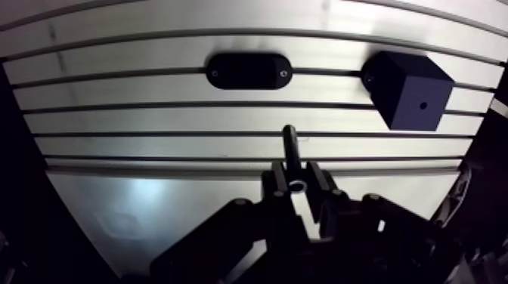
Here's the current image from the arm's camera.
Not the pixel distance, the real one: how far is the dark blue cube at x=412, y=91 from the black oval holder at x=249, y=71? -> About 7.4 in
The black oval holder at x=249, y=71 — how wide is it in reality? -> About 1.8 in
Looking at this picture, how long is the black oval holder at x=249, y=71? -> About 4.1 in
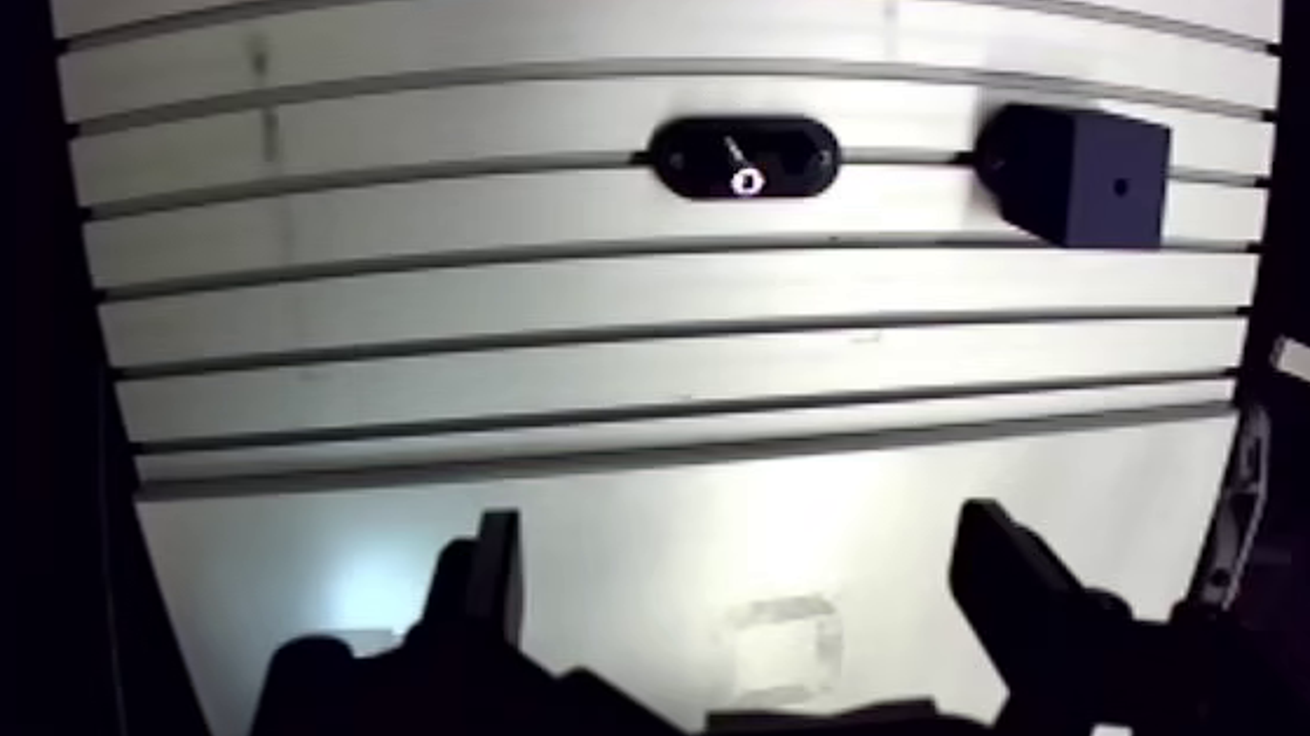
Not the pixel distance, the real one: how far is the black holder at x=802, y=153 from the blue block at x=1072, y=148? -> About 6.0 in
Looking at this picture, how long is the black holder at x=802, y=153? -> About 4.6 in
